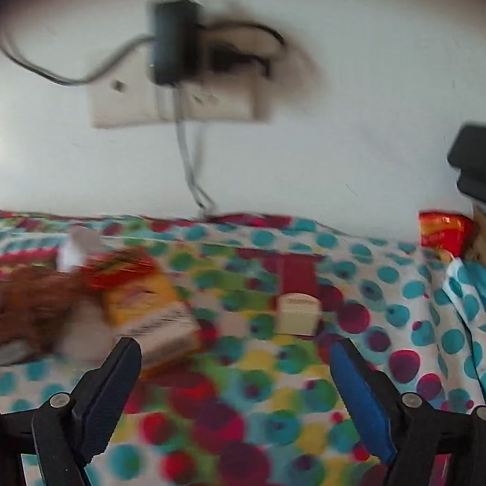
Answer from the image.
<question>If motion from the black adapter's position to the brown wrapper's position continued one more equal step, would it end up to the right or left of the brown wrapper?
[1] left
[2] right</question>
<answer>1</answer>
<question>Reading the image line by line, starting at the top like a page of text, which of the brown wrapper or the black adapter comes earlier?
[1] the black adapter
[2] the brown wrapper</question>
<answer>1</answer>
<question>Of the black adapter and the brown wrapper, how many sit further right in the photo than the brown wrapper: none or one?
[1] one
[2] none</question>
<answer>1</answer>
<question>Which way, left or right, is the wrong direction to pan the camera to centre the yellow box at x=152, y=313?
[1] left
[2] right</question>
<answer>2</answer>
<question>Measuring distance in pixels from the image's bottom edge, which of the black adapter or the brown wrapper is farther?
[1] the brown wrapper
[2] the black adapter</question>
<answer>2</answer>
